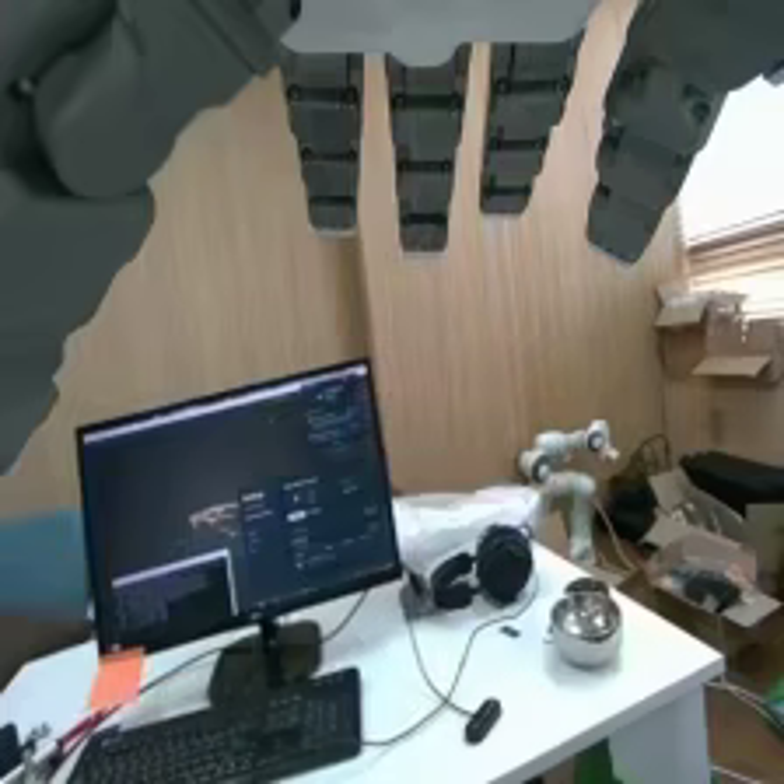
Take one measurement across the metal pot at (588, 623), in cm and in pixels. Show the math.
Real span ≈ 10.6 cm
Opposite edges: (551, 623), (621, 623)
Apparent span = 621 - 551 = 70 px
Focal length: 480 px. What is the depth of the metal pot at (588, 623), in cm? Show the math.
Distance from the camera = focal length · real span / apparent span = 480 · 10.6 / 70 = 72.7 cm
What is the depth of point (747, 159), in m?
2.886
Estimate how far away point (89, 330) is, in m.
2.259
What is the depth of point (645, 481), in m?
3.080
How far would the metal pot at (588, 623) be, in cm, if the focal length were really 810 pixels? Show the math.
Distance from the camera = focal length · real span / apparent span = 810 · 10.6 / 70 = 122.7 cm
